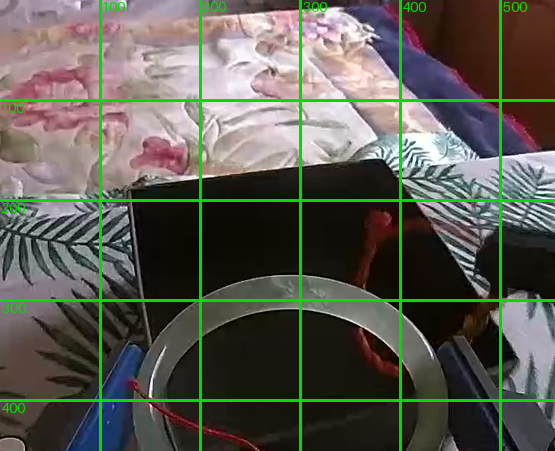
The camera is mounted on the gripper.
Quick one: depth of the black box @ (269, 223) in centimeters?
Around 23.4 centimetres
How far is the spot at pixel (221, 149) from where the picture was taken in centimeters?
Around 83.0 centimetres
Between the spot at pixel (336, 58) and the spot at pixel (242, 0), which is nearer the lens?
The spot at pixel (336, 58)
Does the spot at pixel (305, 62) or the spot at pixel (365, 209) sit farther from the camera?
The spot at pixel (305, 62)
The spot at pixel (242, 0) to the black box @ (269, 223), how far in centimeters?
Around 195.4 centimetres
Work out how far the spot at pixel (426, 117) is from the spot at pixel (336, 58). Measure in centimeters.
Around 29.3 centimetres
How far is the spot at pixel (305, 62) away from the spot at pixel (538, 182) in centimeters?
Around 85.1 centimetres
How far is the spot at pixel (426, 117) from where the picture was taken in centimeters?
Around 97.7 centimetres
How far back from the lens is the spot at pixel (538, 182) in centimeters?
Around 35.2 centimetres
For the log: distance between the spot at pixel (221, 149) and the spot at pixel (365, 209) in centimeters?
Around 61.4 centimetres
